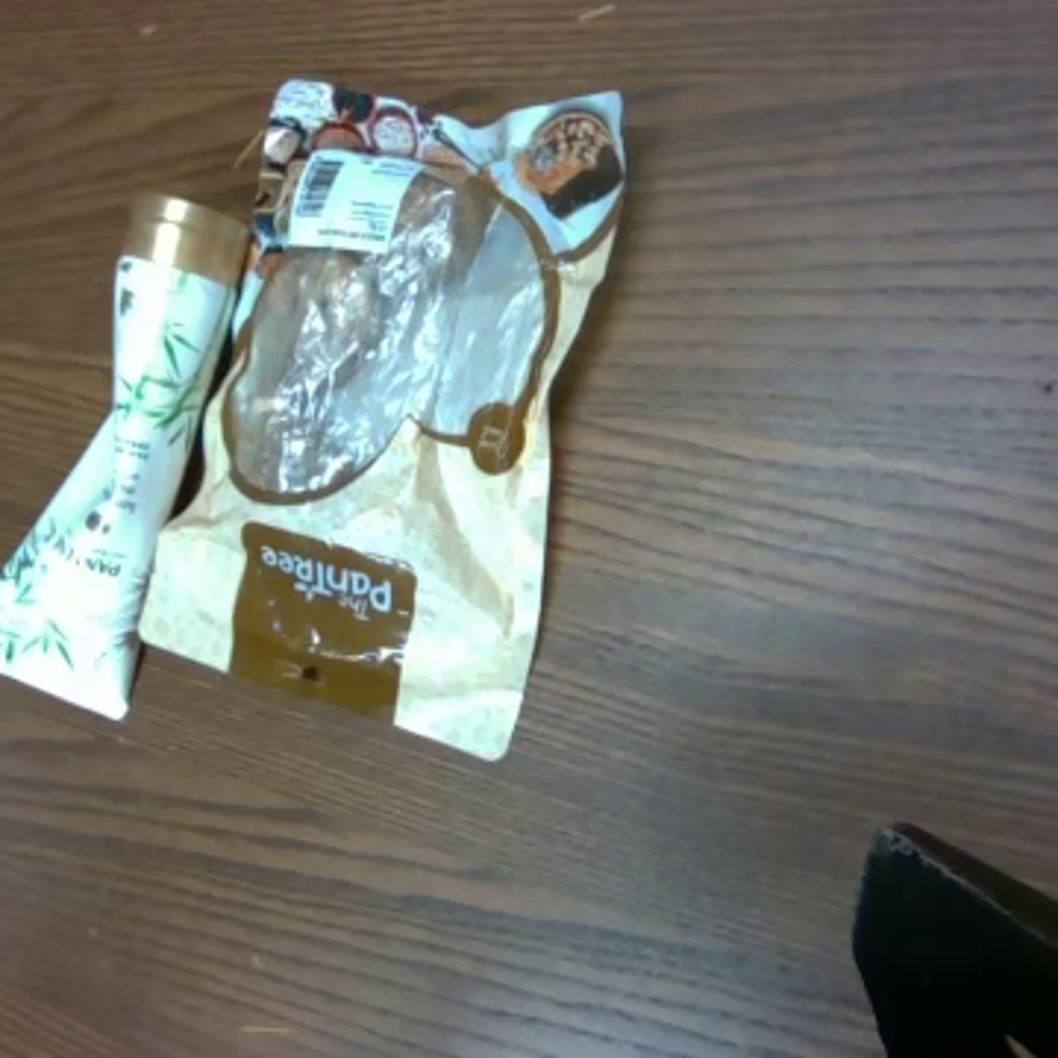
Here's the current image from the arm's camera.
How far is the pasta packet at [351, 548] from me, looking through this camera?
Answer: The depth is 34.4cm.
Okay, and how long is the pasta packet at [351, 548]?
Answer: close to 21.8cm
